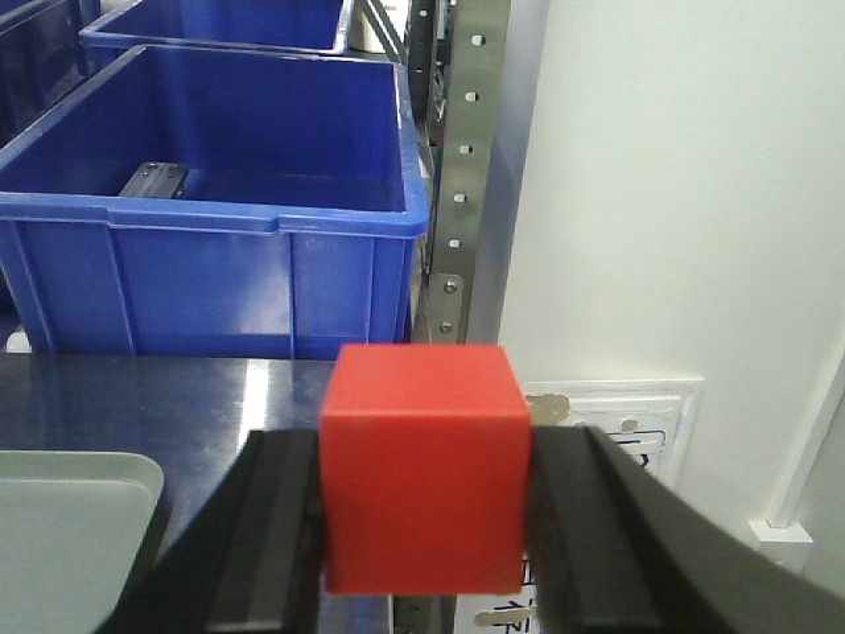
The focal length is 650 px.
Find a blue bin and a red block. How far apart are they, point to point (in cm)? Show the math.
Blue bin: at (280, 258), depth ≈ 51.9 cm
Red block: at (427, 432), depth ≈ 10.4 cm
Difference across the image ≈ 12.4 cm
Depth difference = 51.9 − 10.4 = 41.5 cm
Total distance = √(difference across the image² + depth difference²) = √(12.4² + 41.5²) = 43.3 cm
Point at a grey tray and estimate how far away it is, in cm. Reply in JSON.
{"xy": [77, 509], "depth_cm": 39.0}
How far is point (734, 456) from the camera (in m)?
0.96
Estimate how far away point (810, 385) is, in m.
0.91
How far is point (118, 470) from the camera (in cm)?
41.3
